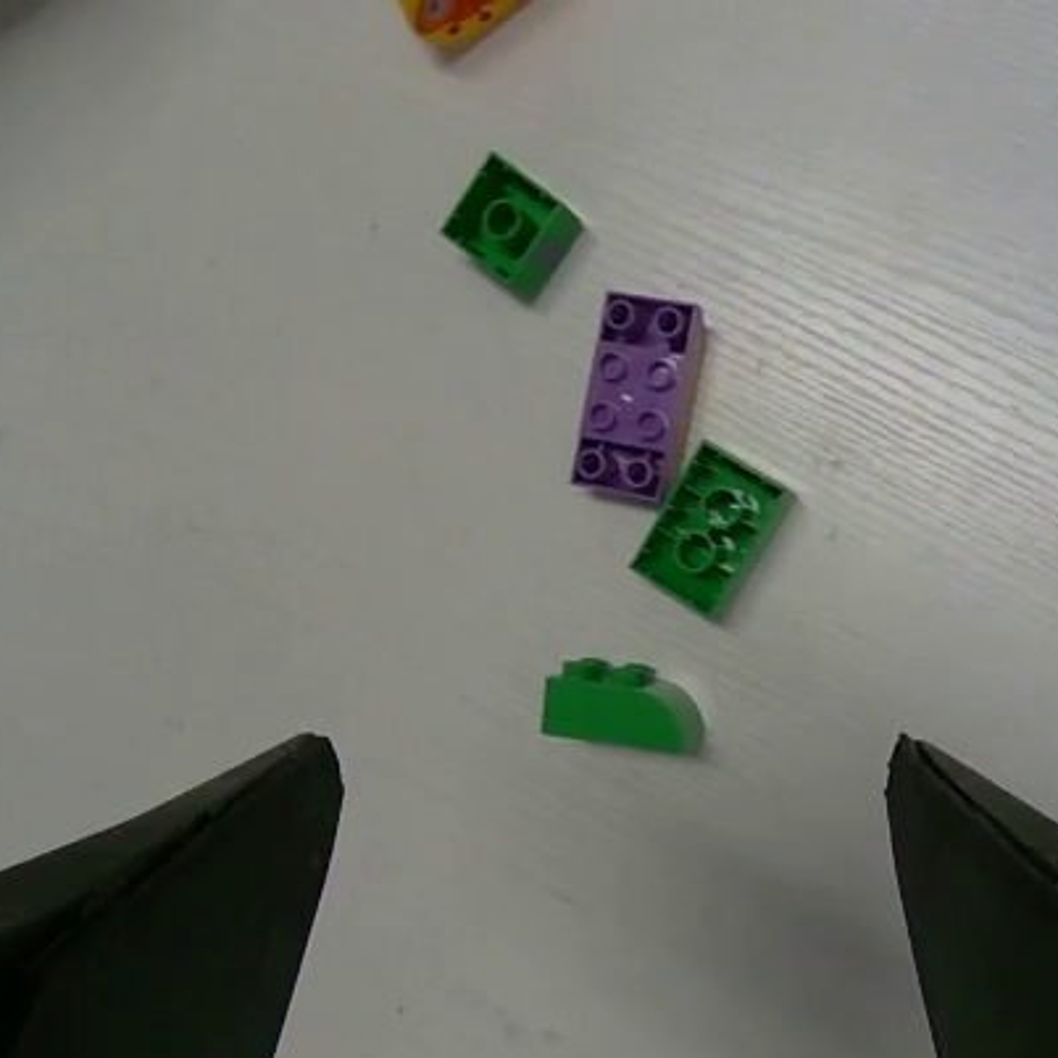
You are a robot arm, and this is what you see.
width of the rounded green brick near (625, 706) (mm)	26
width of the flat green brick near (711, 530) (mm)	33
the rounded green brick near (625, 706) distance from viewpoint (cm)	33
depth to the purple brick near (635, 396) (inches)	13
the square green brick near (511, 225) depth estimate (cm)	34
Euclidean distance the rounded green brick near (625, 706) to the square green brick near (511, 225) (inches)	7
